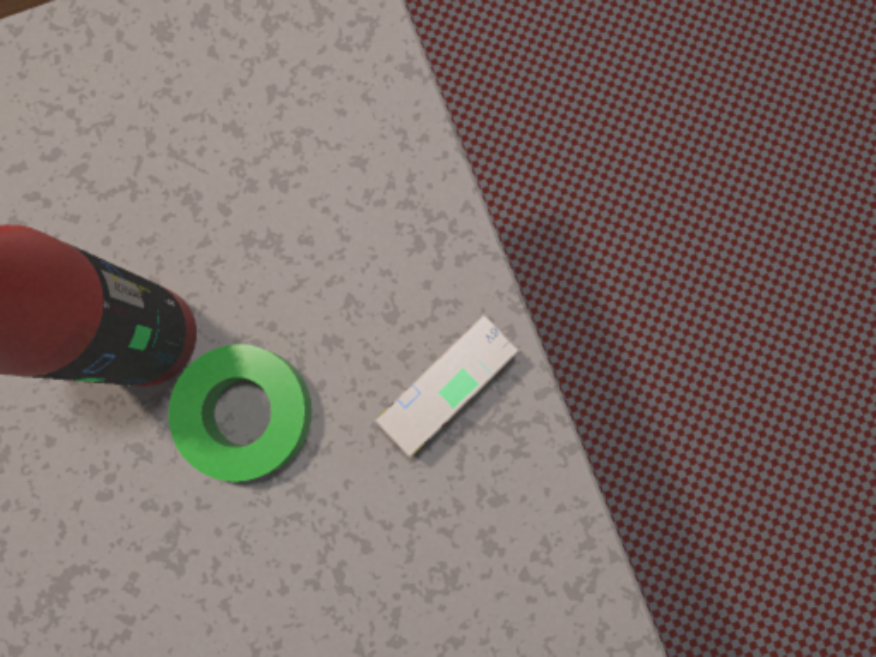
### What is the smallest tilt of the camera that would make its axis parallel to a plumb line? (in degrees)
7°

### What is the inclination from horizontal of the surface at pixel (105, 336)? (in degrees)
90°

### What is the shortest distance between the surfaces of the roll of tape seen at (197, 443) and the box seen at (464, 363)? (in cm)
3.2 centimetres

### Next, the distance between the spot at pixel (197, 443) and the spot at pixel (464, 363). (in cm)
12.6 centimetres

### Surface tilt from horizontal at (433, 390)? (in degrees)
0°

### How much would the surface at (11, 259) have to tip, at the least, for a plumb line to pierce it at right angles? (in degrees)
69°

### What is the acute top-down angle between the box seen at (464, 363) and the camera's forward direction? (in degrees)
46°

